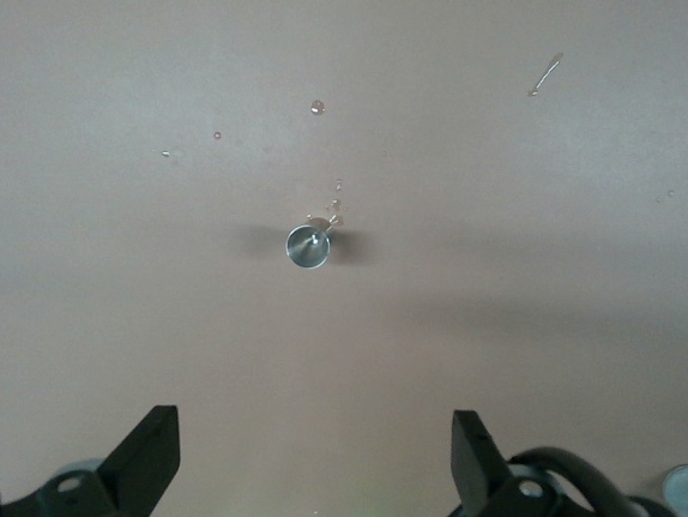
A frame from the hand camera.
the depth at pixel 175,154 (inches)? 23.8 inches
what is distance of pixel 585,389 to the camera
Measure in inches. 25.7 inches
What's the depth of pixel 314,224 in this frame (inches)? 24.3 inches
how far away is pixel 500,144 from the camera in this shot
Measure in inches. 23.3 inches
